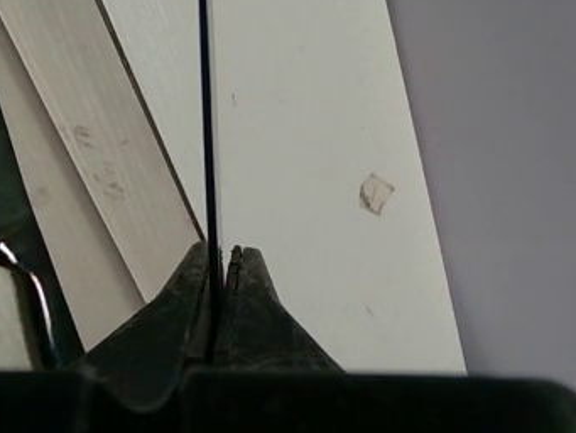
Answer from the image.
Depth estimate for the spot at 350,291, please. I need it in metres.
Close to 0.382m.
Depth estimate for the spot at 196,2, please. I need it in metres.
Close to 0.276m.
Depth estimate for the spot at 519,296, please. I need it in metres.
Close to 0.442m.
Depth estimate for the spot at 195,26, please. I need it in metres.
Close to 0.277m.
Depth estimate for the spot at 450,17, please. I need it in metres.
Close to 0.361m.
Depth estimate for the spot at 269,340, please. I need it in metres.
Close to 0.091m.
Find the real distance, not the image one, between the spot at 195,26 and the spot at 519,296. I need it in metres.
~0.284m
